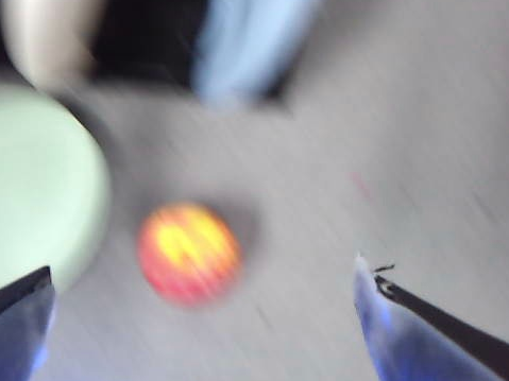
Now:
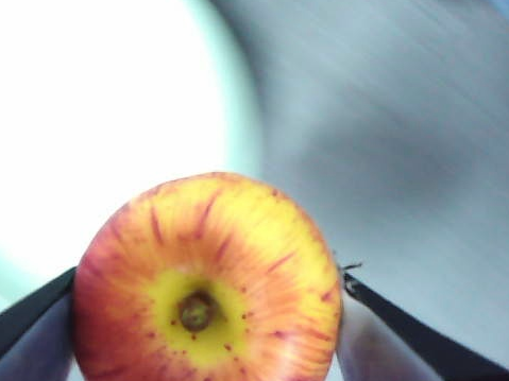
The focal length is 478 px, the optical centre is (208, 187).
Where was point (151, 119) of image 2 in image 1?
[52, 183]
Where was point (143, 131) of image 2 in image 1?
[49, 190]
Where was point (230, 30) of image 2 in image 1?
[90, 128]
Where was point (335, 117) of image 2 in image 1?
[151, 161]
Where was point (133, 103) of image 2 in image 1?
[41, 177]
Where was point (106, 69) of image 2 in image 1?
[23, 162]
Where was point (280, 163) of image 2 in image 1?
[128, 192]
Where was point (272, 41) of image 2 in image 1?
[113, 130]
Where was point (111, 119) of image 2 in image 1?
[29, 189]
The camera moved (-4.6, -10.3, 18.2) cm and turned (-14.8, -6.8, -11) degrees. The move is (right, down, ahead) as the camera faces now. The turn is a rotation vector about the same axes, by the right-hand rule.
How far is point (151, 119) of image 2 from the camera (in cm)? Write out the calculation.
In image 1: (52, 183)
Lens distortion: small
With the camera's turn undone = (52, 183) rotated by (14.8, 6.8, 11) degrees = (123, 34)
Shift in y = 34 - 119 = -85 px
Pixels from centre = 34 - 187 = -153 px
Depth = (focal length * move down - pixels from centre * move ahead) / shift = (478 * (-10.3) - (-153) * 18.2) / (-85) = (-4923.4 - (-2784.6)) / (-85) = -2138.8 / (-85) = 25.2 cm
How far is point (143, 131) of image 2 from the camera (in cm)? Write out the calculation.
In image 1: (49, 190)
Lens distortion: small
With the camera's turn undone = (49, 190) rotated by (14.8, 6.8, 11) degrees = (119, 41)
Shift in y = 41 - 131 = -90 px
Pixels from centre = 41 - 187 = -146 px
Depth = (focal length * move down - pixels from centre * move ahead) / shift = (478 * (-10.3) - (-146) * 18.2) / (-90) = (-4923.4 - (-2657.2)) / (-90) = -2266.2 / (-90) = 25.2 cm
